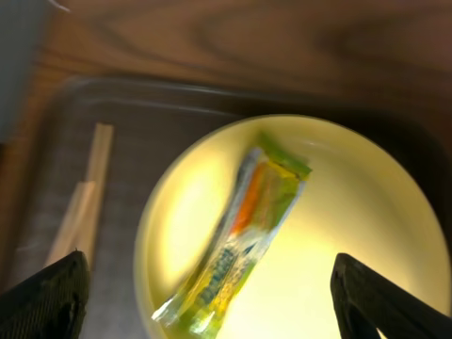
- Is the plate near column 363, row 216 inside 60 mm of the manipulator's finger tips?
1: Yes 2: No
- 2
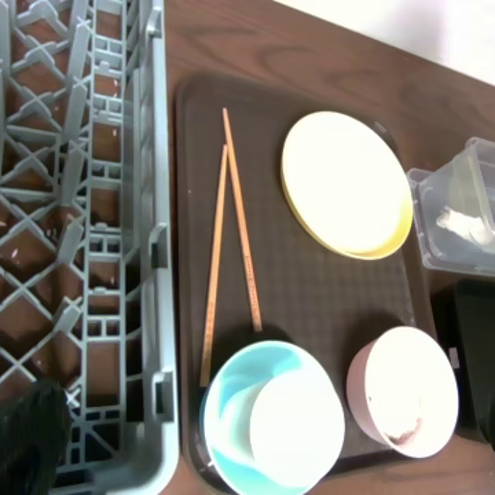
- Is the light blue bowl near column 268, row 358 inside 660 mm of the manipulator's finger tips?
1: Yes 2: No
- 1
